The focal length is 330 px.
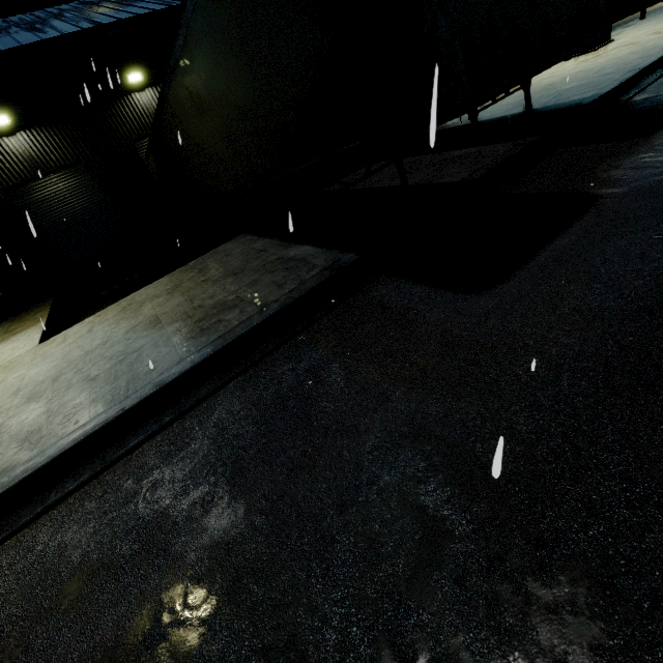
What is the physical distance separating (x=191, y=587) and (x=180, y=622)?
0.18 metres

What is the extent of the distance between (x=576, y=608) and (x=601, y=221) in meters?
4.23

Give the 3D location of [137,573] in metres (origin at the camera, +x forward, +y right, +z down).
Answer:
(2.50, -1.46, 1.82)

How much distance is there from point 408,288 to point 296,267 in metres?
2.14

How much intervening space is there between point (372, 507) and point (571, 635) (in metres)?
1.13

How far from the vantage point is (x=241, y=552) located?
2.34 m

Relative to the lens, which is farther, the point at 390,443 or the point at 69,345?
the point at 69,345

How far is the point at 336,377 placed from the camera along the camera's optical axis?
11.4ft

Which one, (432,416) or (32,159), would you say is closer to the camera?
(432,416)

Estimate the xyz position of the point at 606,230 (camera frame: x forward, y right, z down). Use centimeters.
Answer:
(387, 321, -118)

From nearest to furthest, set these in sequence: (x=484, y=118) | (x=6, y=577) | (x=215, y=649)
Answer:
(x=215, y=649) → (x=6, y=577) → (x=484, y=118)

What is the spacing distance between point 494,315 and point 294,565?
2.82 metres

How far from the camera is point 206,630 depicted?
2035 millimetres

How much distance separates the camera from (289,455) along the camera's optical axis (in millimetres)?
2881

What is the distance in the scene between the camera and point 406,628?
67.8 inches

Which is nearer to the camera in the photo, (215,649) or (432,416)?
(215,649)

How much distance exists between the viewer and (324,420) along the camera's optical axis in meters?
3.06

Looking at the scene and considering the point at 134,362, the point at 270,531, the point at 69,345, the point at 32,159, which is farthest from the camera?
the point at 32,159

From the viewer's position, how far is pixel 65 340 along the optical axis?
7062 millimetres

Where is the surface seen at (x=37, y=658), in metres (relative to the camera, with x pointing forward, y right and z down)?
(2.26, -2.00, 2.22)

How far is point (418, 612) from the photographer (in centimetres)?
175

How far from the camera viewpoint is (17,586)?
2783 millimetres

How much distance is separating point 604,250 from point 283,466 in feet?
13.2
